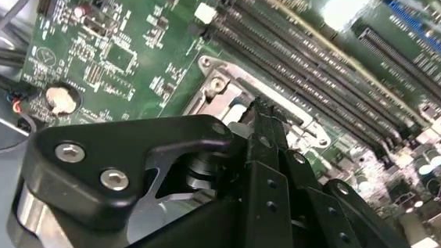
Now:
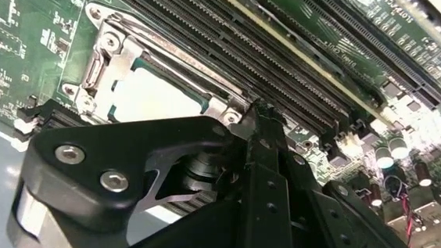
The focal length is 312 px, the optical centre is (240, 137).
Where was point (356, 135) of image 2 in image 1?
[408, 148]
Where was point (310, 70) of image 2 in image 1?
[370, 100]
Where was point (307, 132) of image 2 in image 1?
[363, 149]
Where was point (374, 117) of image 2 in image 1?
[417, 134]
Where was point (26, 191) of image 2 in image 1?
on the gripper
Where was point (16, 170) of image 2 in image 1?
hidden
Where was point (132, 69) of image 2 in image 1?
[229, 106]
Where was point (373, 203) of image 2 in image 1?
[415, 204]
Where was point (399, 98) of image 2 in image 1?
[435, 119]
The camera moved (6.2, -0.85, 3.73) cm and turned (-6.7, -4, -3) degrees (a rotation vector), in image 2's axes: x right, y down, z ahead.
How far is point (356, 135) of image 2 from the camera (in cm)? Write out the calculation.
Match in image 1: (408, 148)
Lens distortion: small
With the camera's turn undone = (408, 148) rotated by (6.7, 4, 3) degrees = (438, 121)
Parallax in x = 438 - 356 = 82 px
Pixels from centre = 438 - 240 = 198 px
Depth = (focal length × move right - pixels from centre × move ahead) / parallax = (312 × 6.2 - 198 × 3.73) / 82 = (1934.4 - 738.54) / 82 = 1195.86 / 82 = 14.6 cm
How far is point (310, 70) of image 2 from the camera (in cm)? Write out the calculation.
Match in image 1: (370, 100)
Lens distortion: small
With the camera's turn undone = (370, 100) rotated by (6.7, 4, 3) degrees = (402, 68)
Parallax in x = 402 - 310 = 92 px
Pixels from centre = 402 - 240 = 162 px
Depth = (focal length × move right - pixels from centre × move ahead) / parallax = (312 × 6.2 - 162 × 3.73) / 92 = (1934.4 - 604.26) / 92 = 1330.14 / 92 = 14.5 cm
